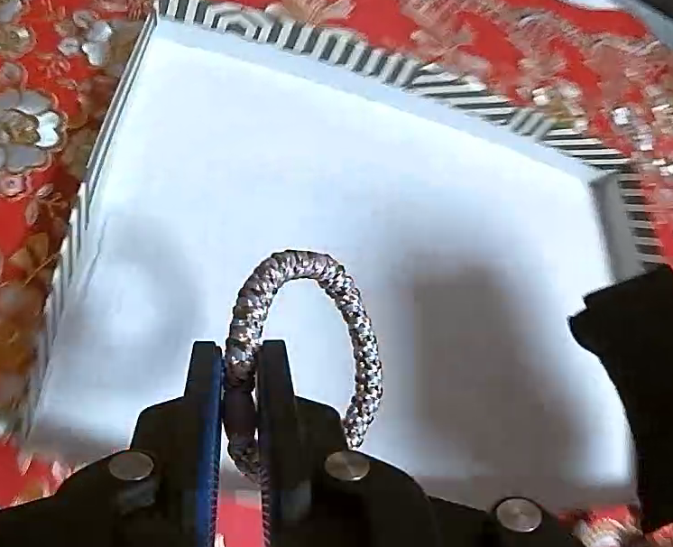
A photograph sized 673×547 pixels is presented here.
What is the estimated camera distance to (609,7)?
0.541 metres

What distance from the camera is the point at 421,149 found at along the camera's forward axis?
31.6 centimetres

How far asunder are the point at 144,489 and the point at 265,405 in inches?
1.18

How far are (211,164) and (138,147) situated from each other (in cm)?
3.6

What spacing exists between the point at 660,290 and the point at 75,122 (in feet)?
0.902

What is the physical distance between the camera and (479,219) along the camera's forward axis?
12.34 inches

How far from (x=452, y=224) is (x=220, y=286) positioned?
0.449ft

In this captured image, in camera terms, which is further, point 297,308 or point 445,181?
point 445,181

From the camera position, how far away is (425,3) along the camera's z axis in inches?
15.37

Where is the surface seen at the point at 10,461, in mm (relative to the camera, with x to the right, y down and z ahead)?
(-119, 75, 175)

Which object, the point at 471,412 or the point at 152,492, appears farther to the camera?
the point at 471,412

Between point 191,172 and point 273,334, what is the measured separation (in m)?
0.084

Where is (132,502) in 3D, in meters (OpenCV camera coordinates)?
(-0.029, 0.035, 0.074)

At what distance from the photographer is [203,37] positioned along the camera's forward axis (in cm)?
26.0

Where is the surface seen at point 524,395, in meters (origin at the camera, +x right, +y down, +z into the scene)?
(0.102, 0.066, 0.281)

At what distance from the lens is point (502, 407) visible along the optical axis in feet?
0.891

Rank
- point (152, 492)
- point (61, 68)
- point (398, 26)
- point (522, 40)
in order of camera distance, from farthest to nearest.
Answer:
1. point (522, 40)
2. point (398, 26)
3. point (61, 68)
4. point (152, 492)

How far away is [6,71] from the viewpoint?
0.758 feet

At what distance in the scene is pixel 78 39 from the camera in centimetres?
25.6

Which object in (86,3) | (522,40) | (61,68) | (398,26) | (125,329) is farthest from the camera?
(522,40)

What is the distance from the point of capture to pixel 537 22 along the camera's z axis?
1.498 ft

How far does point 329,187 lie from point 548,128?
160mm

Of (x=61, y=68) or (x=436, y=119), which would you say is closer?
(x=61, y=68)
